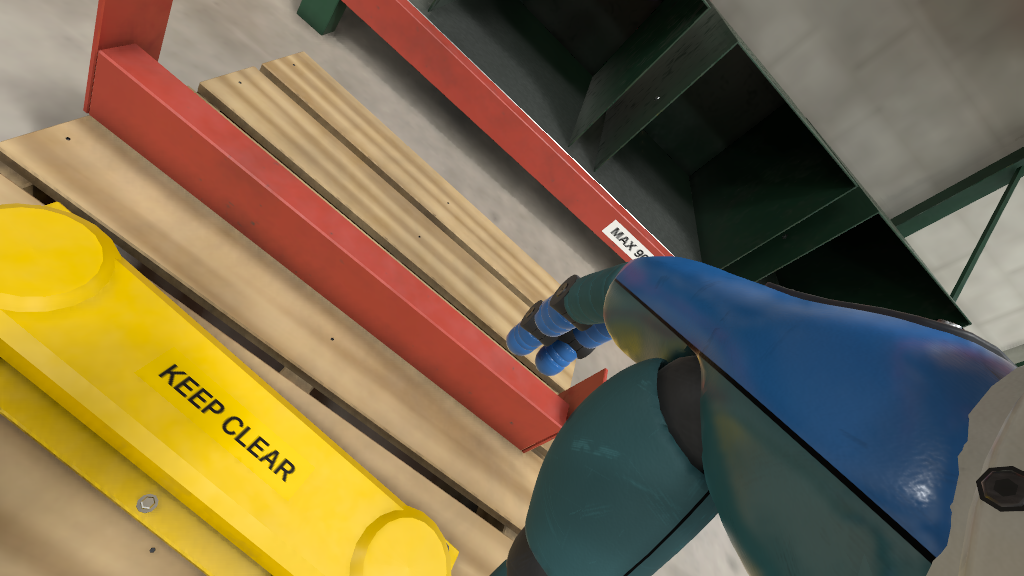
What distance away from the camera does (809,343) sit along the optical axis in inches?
2.59

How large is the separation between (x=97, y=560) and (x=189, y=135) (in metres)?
0.397

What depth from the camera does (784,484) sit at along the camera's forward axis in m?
0.058

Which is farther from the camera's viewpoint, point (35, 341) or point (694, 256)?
point (694, 256)

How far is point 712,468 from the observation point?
0.071 m

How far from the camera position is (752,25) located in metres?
1.702

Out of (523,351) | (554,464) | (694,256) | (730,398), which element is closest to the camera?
(730,398)

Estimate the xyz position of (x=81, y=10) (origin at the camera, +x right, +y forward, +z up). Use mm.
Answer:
(-666, 737, 429)

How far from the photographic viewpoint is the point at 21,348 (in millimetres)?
350

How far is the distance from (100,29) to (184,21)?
501 mm

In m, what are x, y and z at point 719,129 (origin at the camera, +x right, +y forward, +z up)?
(0.772, 1.773, 0.590)

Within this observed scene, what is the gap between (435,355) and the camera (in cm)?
60.5

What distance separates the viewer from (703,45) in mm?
1197

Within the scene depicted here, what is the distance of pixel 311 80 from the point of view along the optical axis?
0.809 meters

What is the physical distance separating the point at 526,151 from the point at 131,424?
3.209 ft

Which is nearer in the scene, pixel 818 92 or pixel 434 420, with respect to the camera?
pixel 434 420

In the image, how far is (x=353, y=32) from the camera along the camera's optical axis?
3.987 feet

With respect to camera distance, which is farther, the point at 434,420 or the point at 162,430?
the point at 434,420

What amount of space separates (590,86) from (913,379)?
173.3cm

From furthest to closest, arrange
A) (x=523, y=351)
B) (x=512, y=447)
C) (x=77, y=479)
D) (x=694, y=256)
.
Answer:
(x=694, y=256) → (x=512, y=447) → (x=77, y=479) → (x=523, y=351)

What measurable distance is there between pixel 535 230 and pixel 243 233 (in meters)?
0.813

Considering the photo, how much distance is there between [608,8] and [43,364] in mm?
1753

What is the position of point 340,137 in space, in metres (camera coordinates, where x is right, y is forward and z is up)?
(-0.286, 0.793, 0.251)
